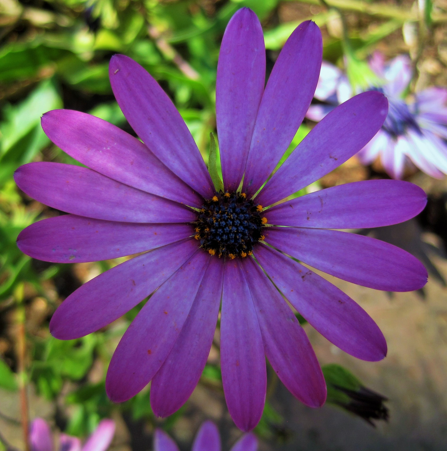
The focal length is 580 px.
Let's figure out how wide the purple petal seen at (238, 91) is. 0.7 centimeters
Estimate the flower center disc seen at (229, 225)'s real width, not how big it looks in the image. 1.2 centimeters
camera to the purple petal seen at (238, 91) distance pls 9.4 centimeters
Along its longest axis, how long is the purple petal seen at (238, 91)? 3.0 centimeters
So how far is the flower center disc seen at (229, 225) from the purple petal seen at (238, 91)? 2.5 centimeters
